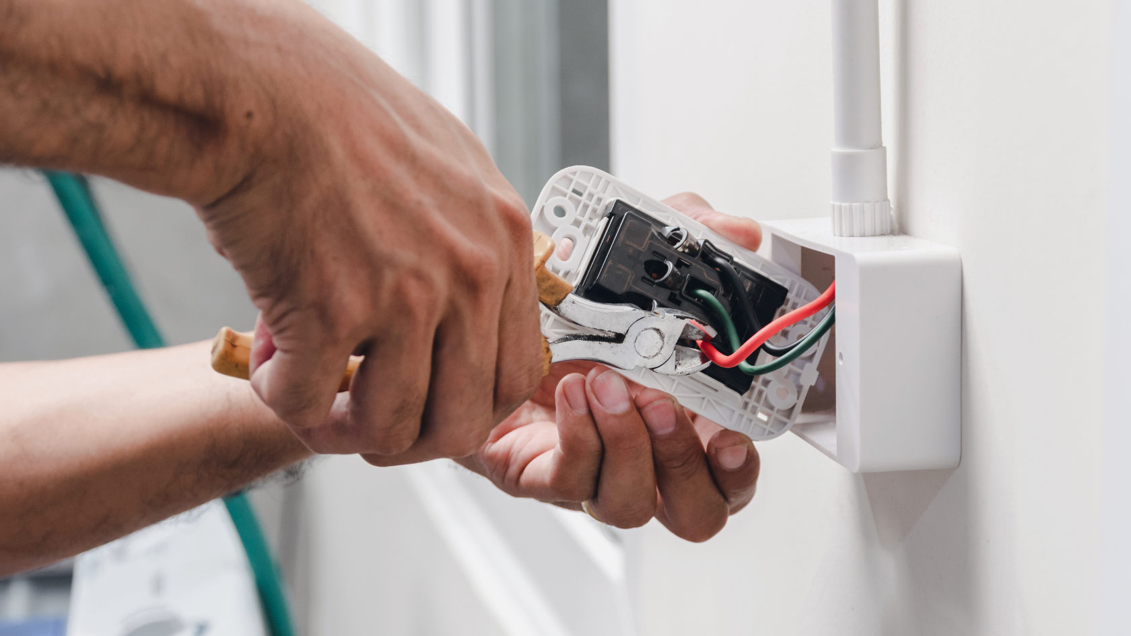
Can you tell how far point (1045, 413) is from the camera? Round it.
About 31 cm

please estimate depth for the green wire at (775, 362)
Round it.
About 39 cm

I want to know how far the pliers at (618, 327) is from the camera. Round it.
About 38 cm

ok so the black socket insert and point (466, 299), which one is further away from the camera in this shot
The black socket insert

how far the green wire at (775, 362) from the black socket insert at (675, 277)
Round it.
About 5 cm

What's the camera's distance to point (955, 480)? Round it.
About 36 cm

